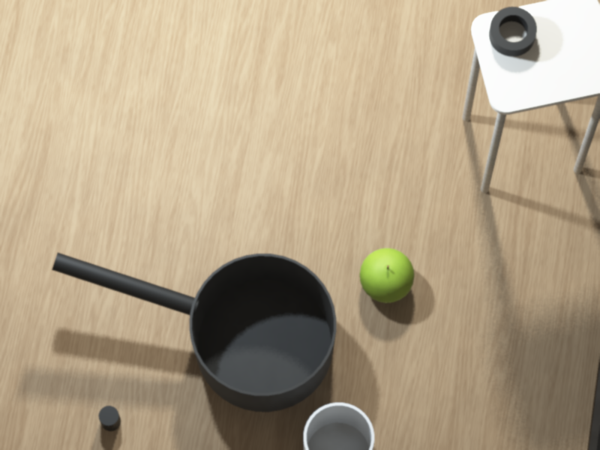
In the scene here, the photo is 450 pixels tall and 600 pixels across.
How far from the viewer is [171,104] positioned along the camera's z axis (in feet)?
9.269

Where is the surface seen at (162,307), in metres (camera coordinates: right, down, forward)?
(-0.165, 0.098, 2.748)

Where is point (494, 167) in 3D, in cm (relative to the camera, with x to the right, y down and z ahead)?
(23.7, -7.0, 279.9)

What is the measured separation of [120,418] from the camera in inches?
106.29

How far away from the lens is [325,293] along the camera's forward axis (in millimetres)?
2662

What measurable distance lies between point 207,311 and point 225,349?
0.168 ft

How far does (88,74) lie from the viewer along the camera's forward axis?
283.8cm

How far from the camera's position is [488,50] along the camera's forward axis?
8.280ft

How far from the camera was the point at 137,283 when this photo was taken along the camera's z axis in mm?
2645

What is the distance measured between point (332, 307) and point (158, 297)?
20.1 cm

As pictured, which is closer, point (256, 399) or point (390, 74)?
point (256, 399)

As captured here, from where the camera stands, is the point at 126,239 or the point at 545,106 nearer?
the point at 545,106

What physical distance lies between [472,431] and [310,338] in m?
0.222

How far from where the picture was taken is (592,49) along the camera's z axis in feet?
8.280

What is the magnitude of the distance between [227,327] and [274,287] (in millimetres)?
74

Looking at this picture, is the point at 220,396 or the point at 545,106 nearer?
the point at 545,106

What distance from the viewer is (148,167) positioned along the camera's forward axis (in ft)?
9.189
